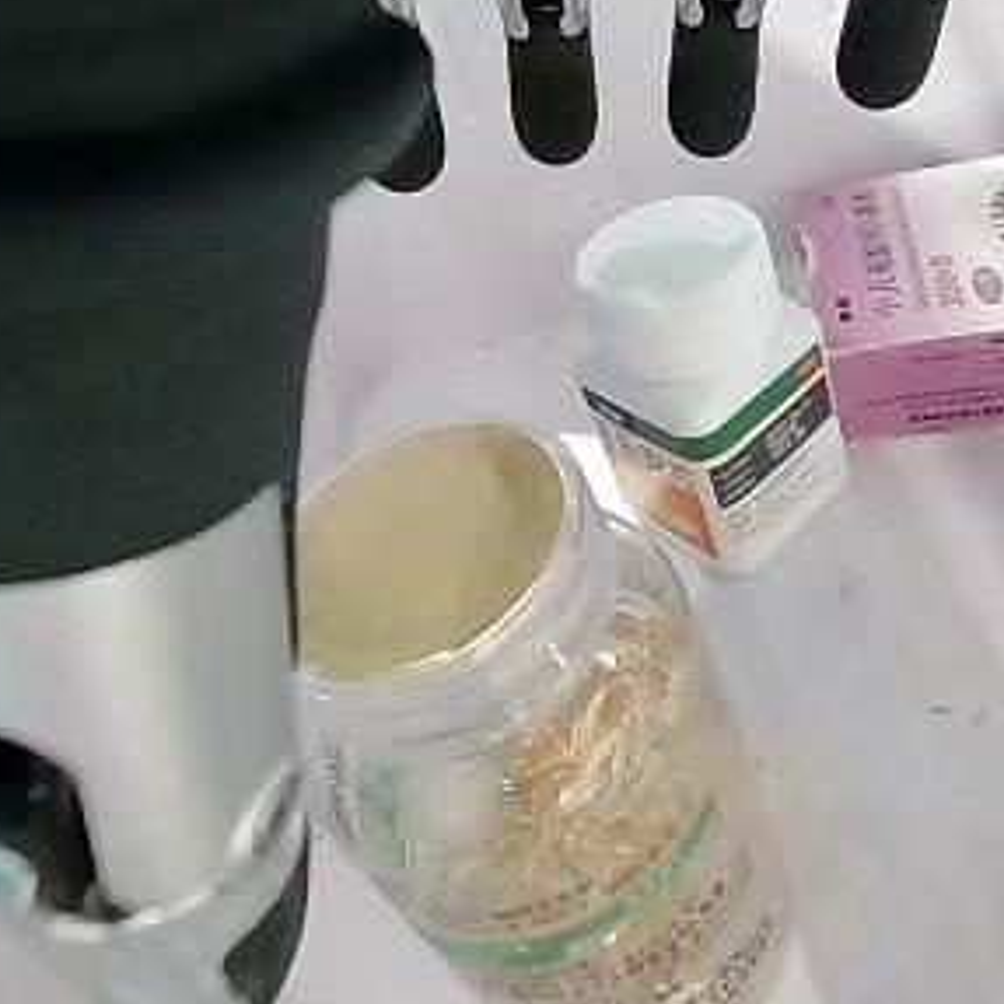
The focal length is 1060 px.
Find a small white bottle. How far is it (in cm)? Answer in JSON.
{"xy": [708, 365], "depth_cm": 20.3}
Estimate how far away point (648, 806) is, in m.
0.130
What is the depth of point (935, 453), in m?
0.238
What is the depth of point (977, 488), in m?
0.228
